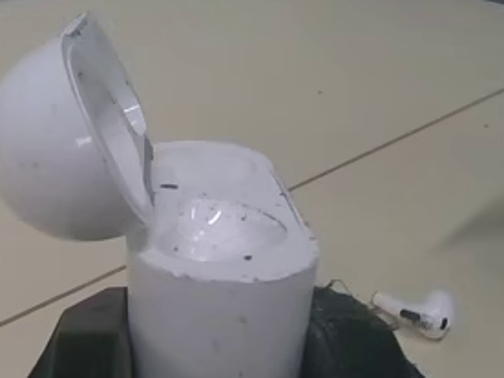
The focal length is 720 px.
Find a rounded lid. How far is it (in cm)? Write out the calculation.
Pixel: (68, 132)
Edge pixels: (29, 53), (107, 238)
Apparent size = sqrt((107 - 29)^2 + (238 - 53)^2) = 201 px
Physical size ≈ 2.1 cm
Distance = focal length * physical size / apparent size = 720 * 2.1 / 201 = 7.5 cm
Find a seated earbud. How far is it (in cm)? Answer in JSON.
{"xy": [430, 318], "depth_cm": 26.1}
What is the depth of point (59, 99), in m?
0.069
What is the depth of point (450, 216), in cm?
33.6
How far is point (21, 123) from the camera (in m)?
0.070
